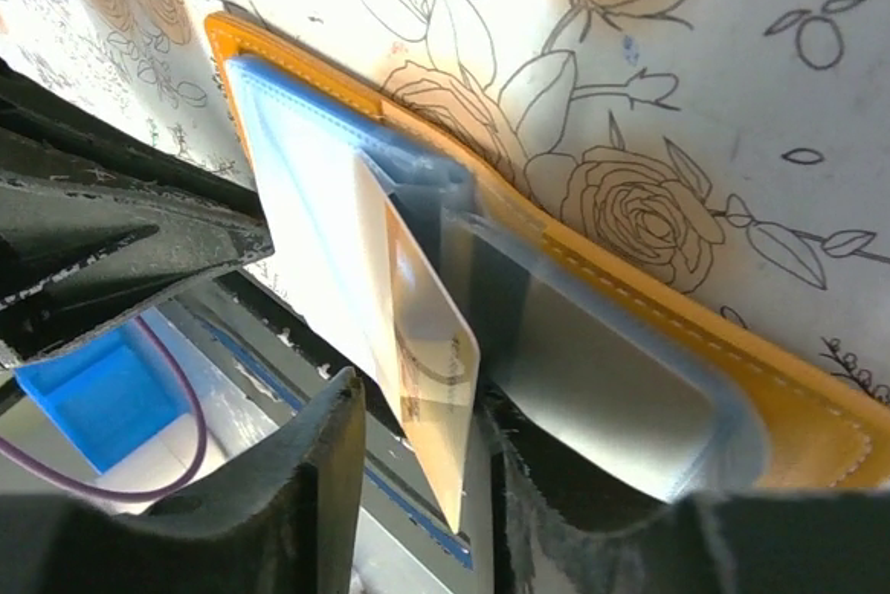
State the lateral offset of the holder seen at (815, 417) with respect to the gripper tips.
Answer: right: 5.9 cm
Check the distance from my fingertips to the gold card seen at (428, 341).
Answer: 1.1 cm
